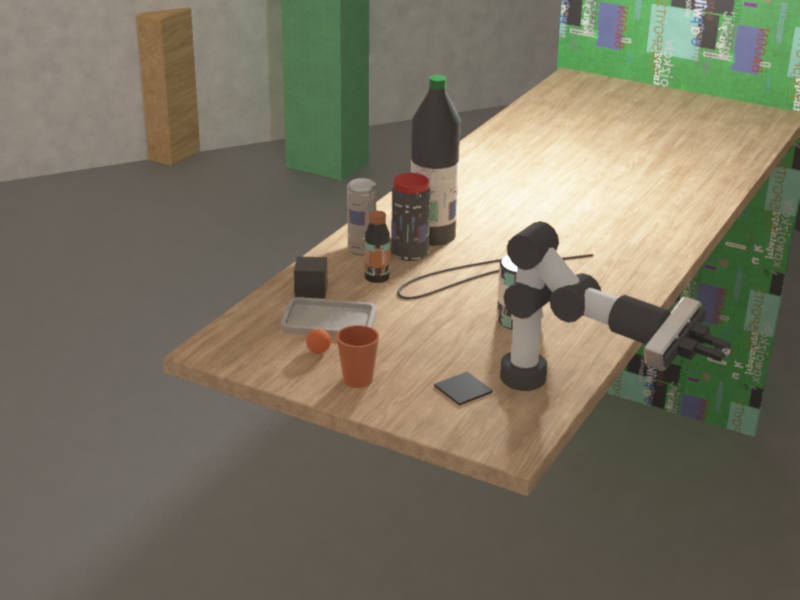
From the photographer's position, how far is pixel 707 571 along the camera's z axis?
9.794ft

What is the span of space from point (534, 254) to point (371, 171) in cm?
318.7

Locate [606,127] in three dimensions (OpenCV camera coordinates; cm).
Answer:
(47.1, -39.4, 291.9)

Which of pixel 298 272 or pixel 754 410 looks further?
pixel 754 410

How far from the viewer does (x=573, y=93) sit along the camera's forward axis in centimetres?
311.1

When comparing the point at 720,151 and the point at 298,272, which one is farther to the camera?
the point at 720,151

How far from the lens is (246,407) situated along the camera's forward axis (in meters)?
3.546

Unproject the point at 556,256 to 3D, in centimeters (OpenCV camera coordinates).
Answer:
(22.8, -6.3, 186.0)

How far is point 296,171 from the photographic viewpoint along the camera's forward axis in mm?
4970

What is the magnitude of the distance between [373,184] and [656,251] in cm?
54.4

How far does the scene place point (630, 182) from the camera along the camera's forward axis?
2651mm

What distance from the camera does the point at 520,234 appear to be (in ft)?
6.044

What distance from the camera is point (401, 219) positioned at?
2285 millimetres

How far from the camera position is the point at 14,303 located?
403.2 centimetres

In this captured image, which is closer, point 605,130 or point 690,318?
point 690,318

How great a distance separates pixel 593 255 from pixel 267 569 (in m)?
1.147

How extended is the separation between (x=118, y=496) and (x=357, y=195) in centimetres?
129.7
